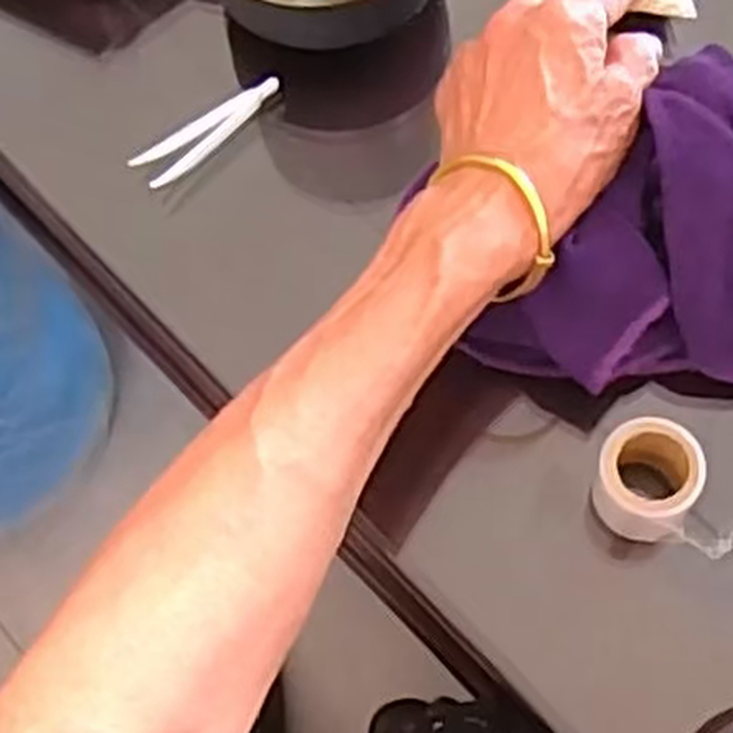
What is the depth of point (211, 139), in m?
0.447
